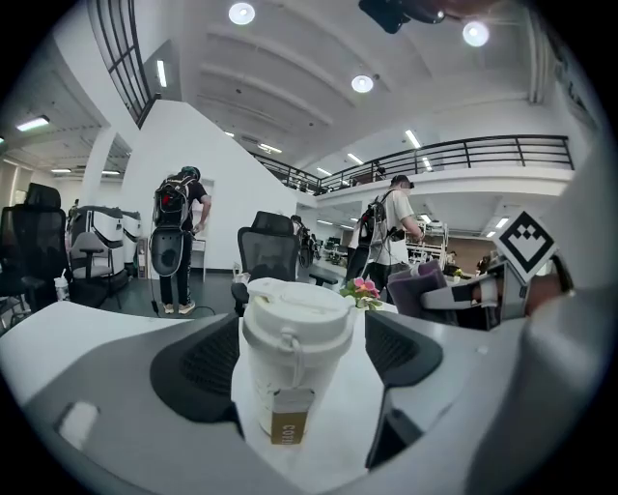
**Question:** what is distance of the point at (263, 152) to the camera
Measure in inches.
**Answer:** About 277.9 in.

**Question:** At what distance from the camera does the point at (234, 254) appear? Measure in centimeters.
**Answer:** The camera is 298.5 cm from the point at (234, 254).

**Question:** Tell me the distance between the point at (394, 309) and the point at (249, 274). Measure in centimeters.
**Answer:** ~87.7 cm

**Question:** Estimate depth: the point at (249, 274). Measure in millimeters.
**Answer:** I'd say 965 mm.

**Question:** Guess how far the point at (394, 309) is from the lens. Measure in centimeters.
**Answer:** The point at (394, 309) sits about 50.8 cm away.

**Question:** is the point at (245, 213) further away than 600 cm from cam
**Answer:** No.

